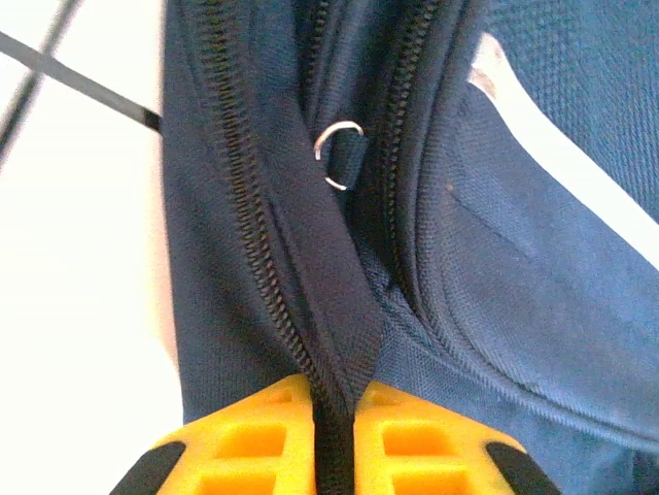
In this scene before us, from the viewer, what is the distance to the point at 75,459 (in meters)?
0.10

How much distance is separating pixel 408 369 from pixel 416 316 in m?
0.02

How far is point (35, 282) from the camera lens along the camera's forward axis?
0.09 meters

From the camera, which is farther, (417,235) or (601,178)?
(601,178)

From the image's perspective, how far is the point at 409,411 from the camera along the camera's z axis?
73mm

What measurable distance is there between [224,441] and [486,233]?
0.10 m

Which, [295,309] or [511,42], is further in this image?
[511,42]

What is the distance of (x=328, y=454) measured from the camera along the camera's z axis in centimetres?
8.0

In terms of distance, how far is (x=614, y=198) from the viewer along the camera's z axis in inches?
6.22

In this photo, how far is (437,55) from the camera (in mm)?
90

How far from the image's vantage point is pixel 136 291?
0.326 feet

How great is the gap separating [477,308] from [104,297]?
4.13 inches

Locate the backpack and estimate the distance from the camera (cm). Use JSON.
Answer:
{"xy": [340, 309], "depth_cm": 8.6}

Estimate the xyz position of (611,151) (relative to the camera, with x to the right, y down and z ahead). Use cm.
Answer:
(10.5, -3.7, 14.9)

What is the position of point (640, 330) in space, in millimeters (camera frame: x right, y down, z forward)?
(142, 36, 182)

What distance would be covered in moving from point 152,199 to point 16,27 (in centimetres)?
4.2

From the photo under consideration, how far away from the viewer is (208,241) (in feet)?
0.31

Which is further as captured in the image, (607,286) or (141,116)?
(607,286)
